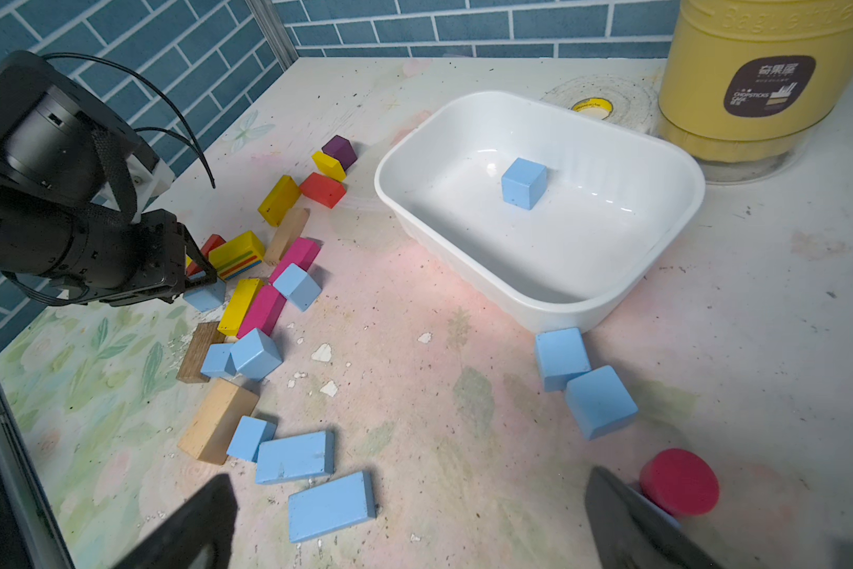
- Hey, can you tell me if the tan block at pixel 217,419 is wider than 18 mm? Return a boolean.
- True
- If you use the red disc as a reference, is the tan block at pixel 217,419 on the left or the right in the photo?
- Left.
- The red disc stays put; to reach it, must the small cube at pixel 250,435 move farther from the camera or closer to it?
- Closer.
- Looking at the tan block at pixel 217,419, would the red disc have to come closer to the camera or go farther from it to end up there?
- Farther.
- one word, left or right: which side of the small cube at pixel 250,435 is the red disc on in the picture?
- Right.
